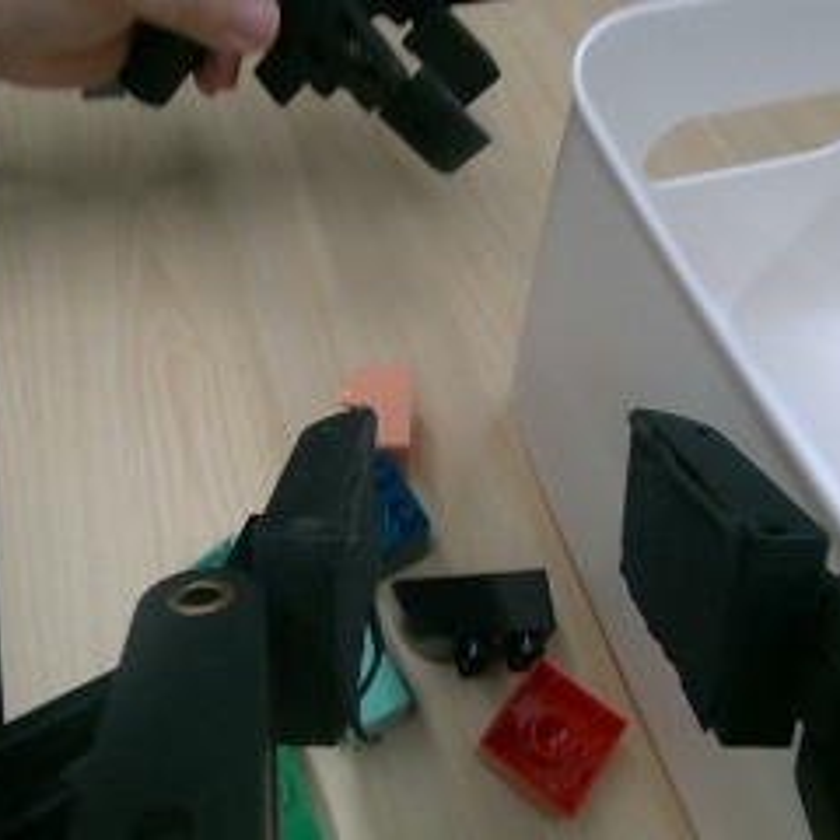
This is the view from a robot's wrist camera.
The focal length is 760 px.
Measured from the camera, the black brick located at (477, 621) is 8.8 in away.
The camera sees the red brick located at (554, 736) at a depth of 8.8 in.
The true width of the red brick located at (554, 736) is 1.2 in.
